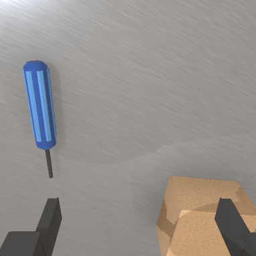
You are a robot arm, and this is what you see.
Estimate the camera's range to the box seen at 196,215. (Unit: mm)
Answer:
Around 194 millimeters
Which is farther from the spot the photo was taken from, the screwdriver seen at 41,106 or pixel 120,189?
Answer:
Pixel 120,189
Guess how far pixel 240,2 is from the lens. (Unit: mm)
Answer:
Around 166 millimeters
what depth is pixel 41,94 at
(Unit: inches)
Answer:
Around 6.7 inches
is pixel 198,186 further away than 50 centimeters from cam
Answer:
No
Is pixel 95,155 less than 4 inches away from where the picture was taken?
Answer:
No
